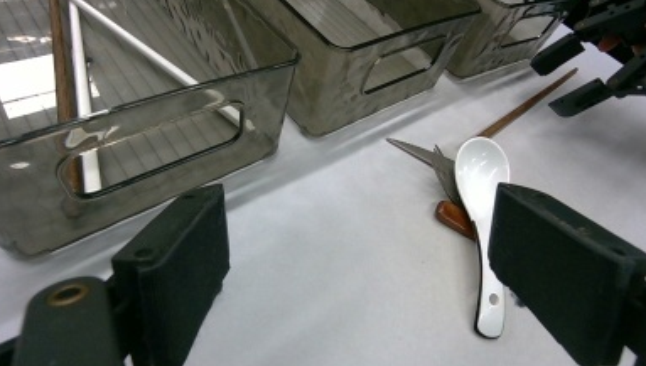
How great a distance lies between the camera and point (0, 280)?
0.551 ft

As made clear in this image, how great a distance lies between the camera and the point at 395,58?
0.34 meters

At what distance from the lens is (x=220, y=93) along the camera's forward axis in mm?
169

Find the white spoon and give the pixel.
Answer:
(483, 204)

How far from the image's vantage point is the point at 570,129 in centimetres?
34.6

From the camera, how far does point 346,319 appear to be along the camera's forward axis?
0.19 m

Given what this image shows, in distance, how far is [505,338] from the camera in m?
0.21

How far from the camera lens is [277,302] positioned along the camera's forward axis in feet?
0.62

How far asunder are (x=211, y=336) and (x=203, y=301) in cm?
10.6

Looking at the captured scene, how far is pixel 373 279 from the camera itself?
0.686ft

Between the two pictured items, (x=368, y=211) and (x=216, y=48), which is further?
(x=216, y=48)

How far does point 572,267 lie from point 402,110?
0.24 m

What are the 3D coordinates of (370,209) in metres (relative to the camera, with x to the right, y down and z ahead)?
(0.031, 0.017, 0.237)

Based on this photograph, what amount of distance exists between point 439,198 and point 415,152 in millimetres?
40

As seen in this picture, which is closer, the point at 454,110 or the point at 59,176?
the point at 59,176

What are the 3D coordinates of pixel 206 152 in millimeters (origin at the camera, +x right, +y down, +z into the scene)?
(-62, -16, 196)

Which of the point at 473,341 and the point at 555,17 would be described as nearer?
the point at 473,341

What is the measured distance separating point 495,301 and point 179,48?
280mm
